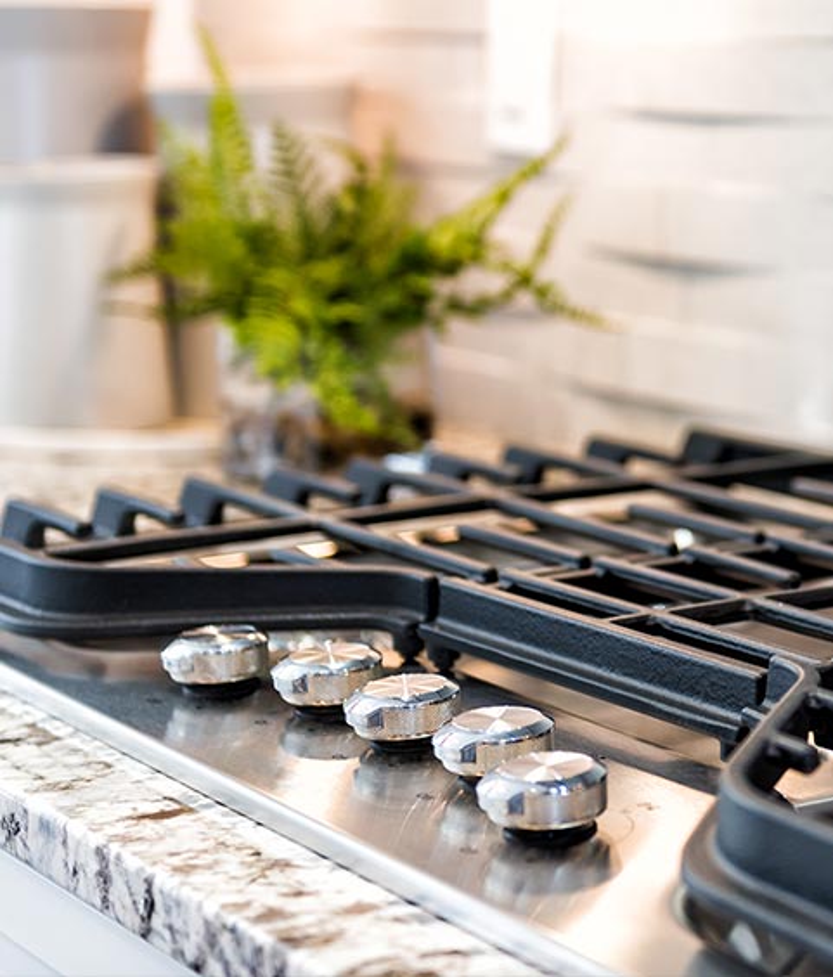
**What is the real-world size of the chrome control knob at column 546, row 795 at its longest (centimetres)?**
4.5 cm

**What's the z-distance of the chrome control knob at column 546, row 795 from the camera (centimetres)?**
104.6 cm

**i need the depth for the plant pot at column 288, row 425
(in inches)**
68.1 in

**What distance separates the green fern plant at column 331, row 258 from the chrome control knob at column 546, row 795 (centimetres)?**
73.8 cm

